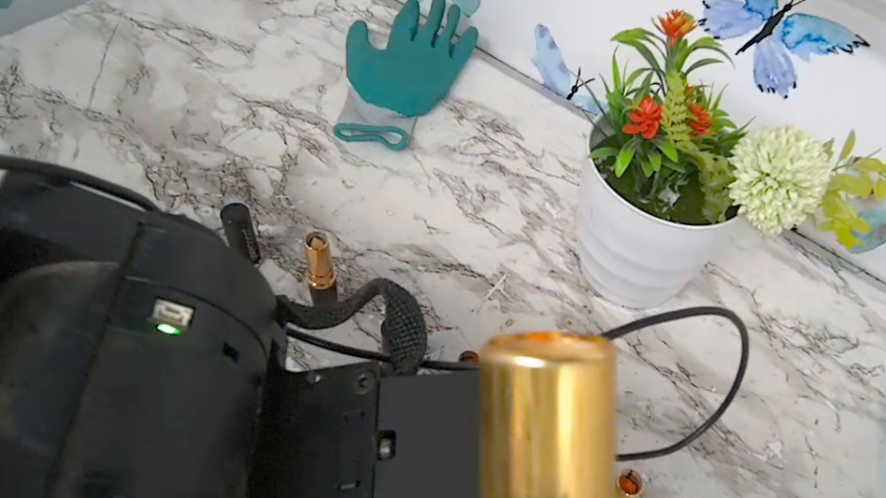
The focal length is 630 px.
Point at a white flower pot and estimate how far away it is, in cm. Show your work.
Location: (646, 256)
Opposite edges: (576, 223), (700, 269)
Apparent size = √((700 - 576)² + (269 - 223)²) = 132 px
Physical size ≈ 9.6 cm
Depth = focal length · physical size / apparent size = 630 · 9.6 / 132 = 45.8 cm
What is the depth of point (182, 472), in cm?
12.0
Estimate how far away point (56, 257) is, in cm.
12.0
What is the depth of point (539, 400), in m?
0.070
